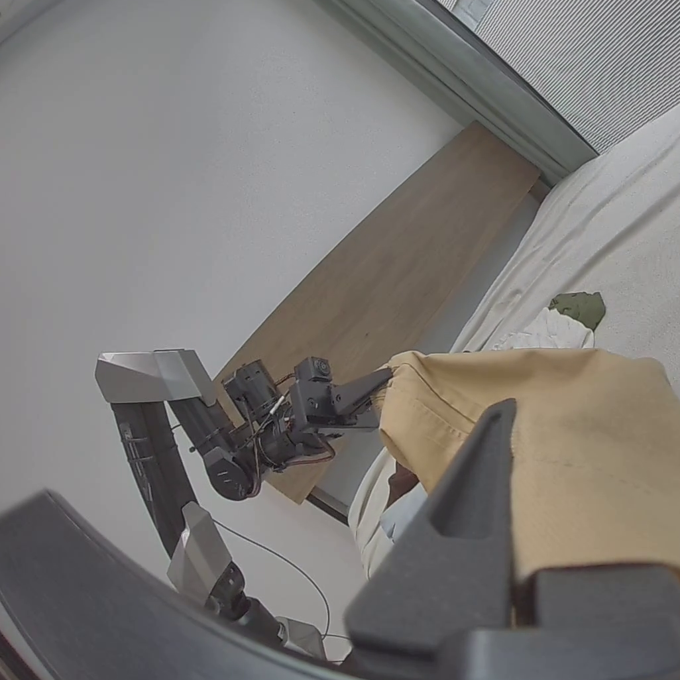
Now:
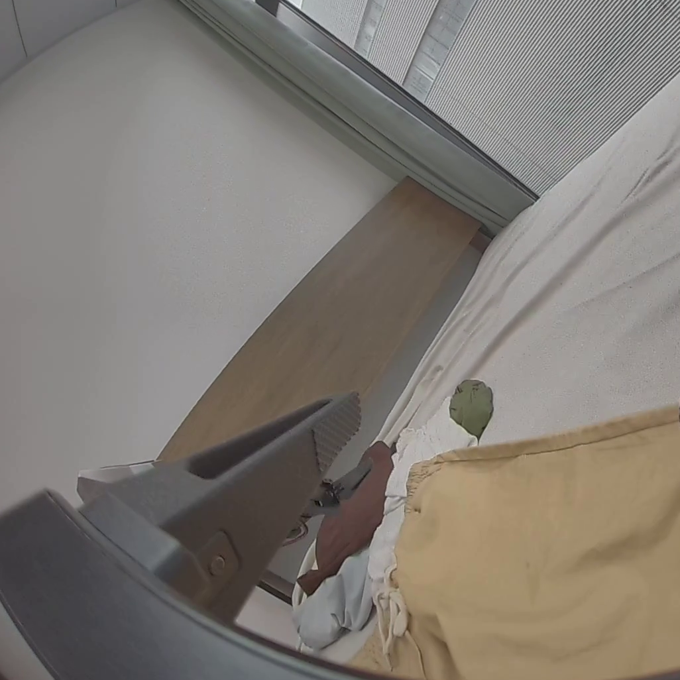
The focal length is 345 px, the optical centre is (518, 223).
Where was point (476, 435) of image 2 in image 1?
[592, 328]
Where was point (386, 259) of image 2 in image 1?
[455, 195]
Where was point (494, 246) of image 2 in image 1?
[558, 192]
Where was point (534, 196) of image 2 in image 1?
[595, 150]
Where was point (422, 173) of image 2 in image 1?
[492, 119]
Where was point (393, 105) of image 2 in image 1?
[472, 51]
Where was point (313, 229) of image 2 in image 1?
[385, 162]
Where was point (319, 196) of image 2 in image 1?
[391, 131]
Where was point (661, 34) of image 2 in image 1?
out of view
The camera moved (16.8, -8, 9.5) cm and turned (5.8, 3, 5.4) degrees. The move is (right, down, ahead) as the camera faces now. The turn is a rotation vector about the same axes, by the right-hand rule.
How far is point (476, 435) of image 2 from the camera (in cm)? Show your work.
Same point in image 1: (592, 328)
Lens distortion: too large to triangulate
Depth by eye ≈ 43.4 cm
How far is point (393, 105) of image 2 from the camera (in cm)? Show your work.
Same point in image 1: (472, 51)
Lens distortion: too large to triangulate
Depth by eye ≈ 123.8 cm
